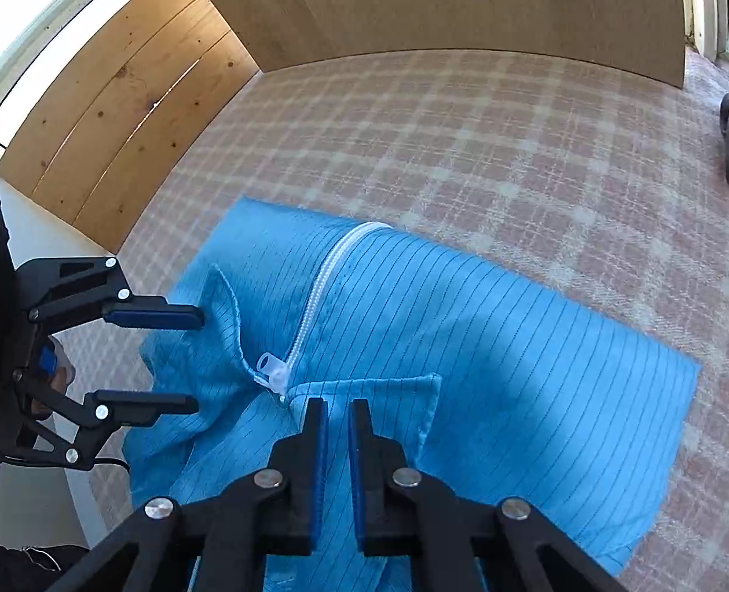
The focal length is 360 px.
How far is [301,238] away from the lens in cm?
19.6

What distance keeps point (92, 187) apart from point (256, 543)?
61.0 centimetres

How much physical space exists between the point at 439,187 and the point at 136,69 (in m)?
0.53

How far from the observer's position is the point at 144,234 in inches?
18.05

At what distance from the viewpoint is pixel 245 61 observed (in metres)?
0.51

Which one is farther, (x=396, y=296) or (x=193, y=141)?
(x=193, y=141)

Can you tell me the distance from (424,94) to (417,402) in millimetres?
289

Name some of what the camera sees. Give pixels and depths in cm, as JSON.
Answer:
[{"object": "plaid cover", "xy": [509, 150], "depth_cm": 23.1}]

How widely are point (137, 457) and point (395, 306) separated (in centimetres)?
20.7

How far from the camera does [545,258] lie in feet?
0.62

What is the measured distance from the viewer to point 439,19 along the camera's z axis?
275 mm

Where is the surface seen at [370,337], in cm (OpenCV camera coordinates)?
(0.3, 1.8, 15.2)

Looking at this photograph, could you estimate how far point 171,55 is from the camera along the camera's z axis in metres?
0.43

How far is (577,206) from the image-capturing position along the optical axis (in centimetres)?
19.2

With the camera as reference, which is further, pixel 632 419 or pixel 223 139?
pixel 223 139

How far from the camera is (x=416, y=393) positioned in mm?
132

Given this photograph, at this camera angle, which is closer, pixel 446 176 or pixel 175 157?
pixel 446 176

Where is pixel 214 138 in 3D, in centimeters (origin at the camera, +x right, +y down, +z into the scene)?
(-22.5, -24.7, 47.6)
